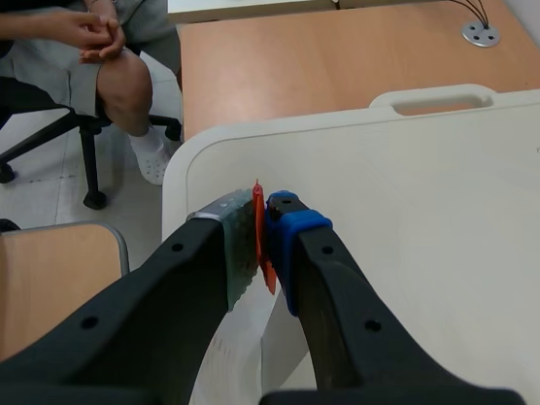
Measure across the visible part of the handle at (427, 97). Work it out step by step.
Actual size ≈ 12.3 cm
Edge pixels: (373, 101), (496, 94)
Size in the image = √((496 - 373)² + (101 - 94)²) = 123 px
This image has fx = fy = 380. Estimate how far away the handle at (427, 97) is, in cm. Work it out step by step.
Depth = focal length × actual size / size in the image = 380 × 12.3 / 123 = 38.0 cm
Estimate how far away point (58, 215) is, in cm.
134.3
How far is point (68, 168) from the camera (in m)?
1.44
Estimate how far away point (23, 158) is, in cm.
145.2
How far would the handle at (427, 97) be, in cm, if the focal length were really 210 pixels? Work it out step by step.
Depth = focal length × actual size / size in the image = 210 × 12.3 / 123 = 21.0 cm
